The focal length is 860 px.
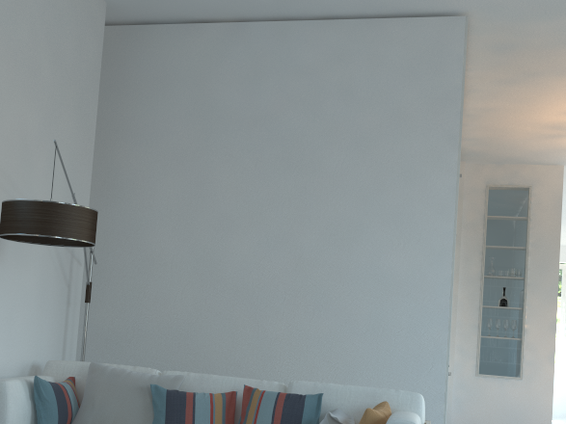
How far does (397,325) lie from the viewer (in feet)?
17.8

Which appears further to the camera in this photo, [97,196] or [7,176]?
[97,196]

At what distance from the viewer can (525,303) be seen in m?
9.73

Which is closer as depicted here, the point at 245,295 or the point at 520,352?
the point at 245,295

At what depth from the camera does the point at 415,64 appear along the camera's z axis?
18.6 feet

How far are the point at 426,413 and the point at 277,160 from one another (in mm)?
1892

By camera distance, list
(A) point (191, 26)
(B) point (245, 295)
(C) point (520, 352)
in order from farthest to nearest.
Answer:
1. (C) point (520, 352)
2. (A) point (191, 26)
3. (B) point (245, 295)

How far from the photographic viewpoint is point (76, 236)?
13.1ft

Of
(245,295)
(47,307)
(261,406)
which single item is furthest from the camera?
(245,295)

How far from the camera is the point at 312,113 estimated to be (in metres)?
5.75

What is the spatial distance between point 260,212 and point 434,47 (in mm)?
1528

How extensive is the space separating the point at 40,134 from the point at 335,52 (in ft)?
6.74

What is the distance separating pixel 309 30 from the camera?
19.2 ft

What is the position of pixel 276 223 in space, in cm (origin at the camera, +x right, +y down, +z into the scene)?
(-5, 7, 568)

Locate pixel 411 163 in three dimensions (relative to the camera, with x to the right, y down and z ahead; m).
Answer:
(0.81, -0.31, 5.58)

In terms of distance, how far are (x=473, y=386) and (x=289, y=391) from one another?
18.7ft

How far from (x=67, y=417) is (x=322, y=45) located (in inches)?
116

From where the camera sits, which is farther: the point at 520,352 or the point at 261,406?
the point at 520,352

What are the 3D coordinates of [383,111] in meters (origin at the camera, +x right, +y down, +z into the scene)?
(0.64, -0.65, 5.67)

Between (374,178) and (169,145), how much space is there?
1425 millimetres

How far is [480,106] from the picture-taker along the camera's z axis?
777cm

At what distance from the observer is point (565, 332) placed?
16.6 m

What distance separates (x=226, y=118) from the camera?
5.86m
